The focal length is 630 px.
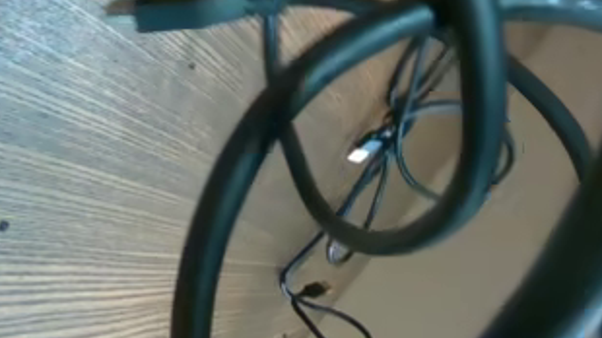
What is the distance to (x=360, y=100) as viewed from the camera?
43.8cm

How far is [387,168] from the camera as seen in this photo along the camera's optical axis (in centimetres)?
61.2

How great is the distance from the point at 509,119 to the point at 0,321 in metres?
0.803

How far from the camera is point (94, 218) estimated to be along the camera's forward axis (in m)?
0.255

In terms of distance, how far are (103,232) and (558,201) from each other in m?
0.736

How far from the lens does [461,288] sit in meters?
0.892

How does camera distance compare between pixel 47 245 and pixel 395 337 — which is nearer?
pixel 47 245

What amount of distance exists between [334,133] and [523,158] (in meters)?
0.538

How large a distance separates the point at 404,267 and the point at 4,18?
2.683ft

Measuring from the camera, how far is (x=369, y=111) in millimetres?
474

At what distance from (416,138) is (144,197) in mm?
429

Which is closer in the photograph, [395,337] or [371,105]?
[371,105]

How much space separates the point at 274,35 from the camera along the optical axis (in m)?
0.278

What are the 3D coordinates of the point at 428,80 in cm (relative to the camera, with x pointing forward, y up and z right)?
(52.9, 7.2, 10.1)

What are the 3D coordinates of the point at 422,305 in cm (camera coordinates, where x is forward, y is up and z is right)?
(90.5, -18.9, 16.4)

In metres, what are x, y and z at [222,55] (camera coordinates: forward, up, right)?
(0.259, 0.047, -0.033)

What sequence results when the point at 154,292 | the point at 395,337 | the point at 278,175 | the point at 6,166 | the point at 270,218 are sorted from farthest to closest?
1. the point at 395,337
2. the point at 270,218
3. the point at 278,175
4. the point at 154,292
5. the point at 6,166

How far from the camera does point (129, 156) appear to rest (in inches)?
9.71

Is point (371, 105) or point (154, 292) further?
point (371, 105)

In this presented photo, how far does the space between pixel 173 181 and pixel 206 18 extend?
4.37 inches

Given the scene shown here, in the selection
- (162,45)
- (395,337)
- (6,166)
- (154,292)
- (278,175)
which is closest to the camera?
(6,166)

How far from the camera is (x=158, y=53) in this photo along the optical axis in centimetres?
22.2

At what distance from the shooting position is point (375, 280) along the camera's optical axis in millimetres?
934
